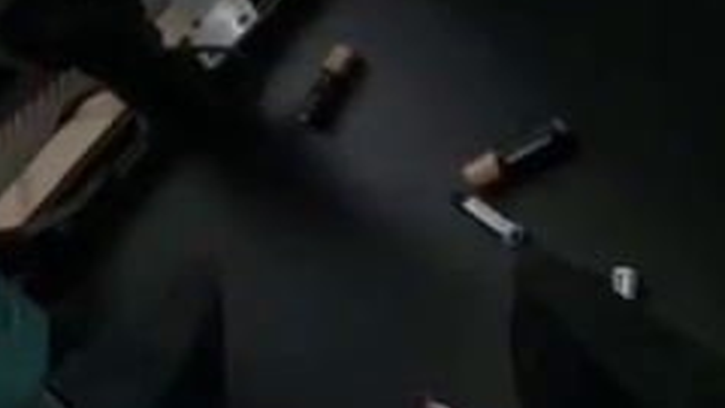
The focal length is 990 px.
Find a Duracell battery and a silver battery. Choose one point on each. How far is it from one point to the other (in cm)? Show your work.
Duracell battery: at (521, 161), depth ≈ 42.9 cm
Silver battery: at (469, 204), depth ≈ 43.7 cm
Gap across the image ≈ 2.8 cm
Depth gap = 43.7 − 42.9 = 0.8 cm
Distance = √(gap across the image² + depth gap²) = √(2.8² + 0.8²) = 2.9 cm
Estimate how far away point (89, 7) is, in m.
0.62
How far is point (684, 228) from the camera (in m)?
0.36
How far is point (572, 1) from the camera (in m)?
0.47
